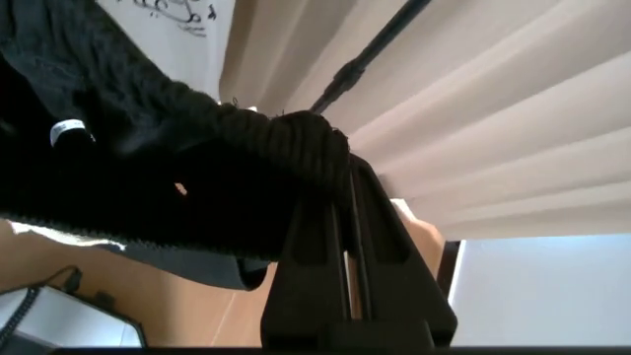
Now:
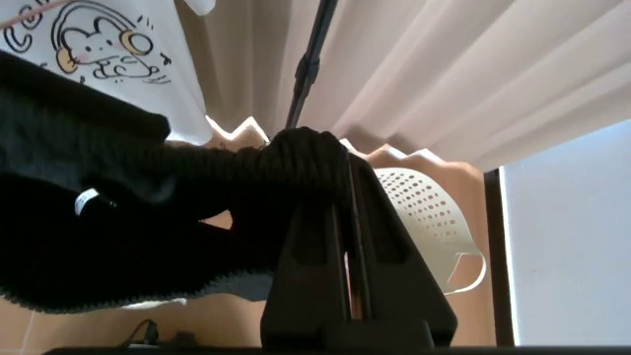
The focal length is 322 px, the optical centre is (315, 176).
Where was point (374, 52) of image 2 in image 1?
[401, 89]
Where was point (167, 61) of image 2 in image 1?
[212, 15]
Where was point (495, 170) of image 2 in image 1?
[457, 242]
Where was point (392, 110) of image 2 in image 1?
[392, 151]
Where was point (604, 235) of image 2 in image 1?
[537, 333]
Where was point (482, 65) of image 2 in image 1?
[489, 140]
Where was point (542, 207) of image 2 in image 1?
[490, 290]
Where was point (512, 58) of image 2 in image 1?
[517, 143]
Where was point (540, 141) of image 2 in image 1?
[508, 229]
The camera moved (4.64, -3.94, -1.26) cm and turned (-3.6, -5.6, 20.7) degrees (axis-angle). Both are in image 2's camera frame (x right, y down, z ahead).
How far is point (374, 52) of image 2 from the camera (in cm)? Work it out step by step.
Same point in image 1: (401, 89)
Lens distortion: small
With the camera's turn undone = (401, 89) rotated by (3.6, 5.6, -20.7) degrees = (395, 33)
Parallax in x = 395 - 374 = 21 px
Pixels from centre = 395 - 315 = 80 px
Depth = (focal length * move right - pixels from centre * move ahead) / parallax = (322 * 4.64 - 80 * (-1.26)) / 21 = (1494.08 - (-100.8)) / 21 = 1594.88 / 21 = 75.9 cm
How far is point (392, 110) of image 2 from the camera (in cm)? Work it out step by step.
Same point in image 1: (392, 151)
Lens distortion: small
With the camera's turn undone = (392, 151) rotated by (3.6, 5.6, -20.7) degrees = (408, 98)
Parallax in x = 408 - 392 = 16 px
Pixels from centre = 408 - 315 = 93 px
Depth = (focal length * move right - pixels from centre * move ahead) / parallax = (322 * 4.64 - 93 * (-1.26)) / 16 = (1494.08 - (-117.18)) / 16 = 1611.26 / 16 = 100.7 cm
